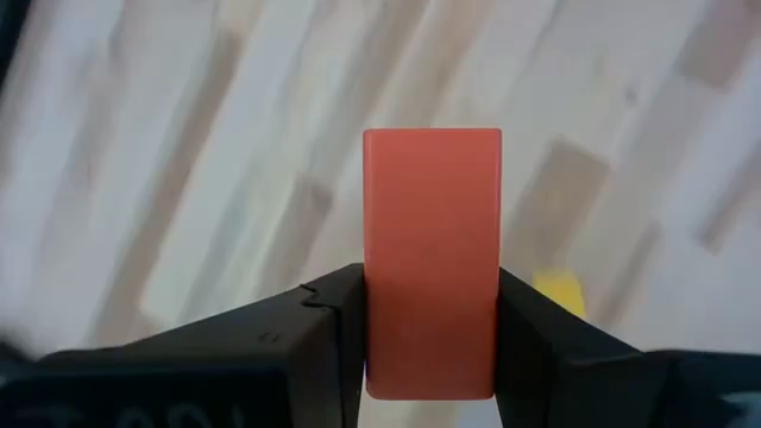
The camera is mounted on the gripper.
The real-world length of the orange block seen at column 432, row 167 comes to approximately six centimetres.
The breadth of the orange block seen at column 432, row 167 is about three centimetres.
The camera depth at the orange block seen at column 432, row 167 is nine centimetres.
